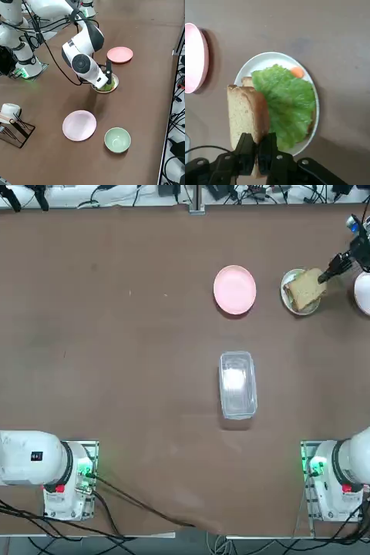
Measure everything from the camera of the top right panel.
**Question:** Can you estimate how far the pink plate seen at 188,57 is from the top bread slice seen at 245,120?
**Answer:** 41.2 cm

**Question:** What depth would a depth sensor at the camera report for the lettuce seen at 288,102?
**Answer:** 20.8 cm

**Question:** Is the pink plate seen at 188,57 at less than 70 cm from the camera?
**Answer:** yes

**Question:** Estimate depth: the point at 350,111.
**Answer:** 20.4 cm

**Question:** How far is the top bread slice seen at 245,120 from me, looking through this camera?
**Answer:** 14.5 cm

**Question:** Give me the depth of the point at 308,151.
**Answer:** 24.0 cm

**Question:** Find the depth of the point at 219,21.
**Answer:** 35.9 cm

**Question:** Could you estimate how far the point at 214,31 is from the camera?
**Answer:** 37.5 cm

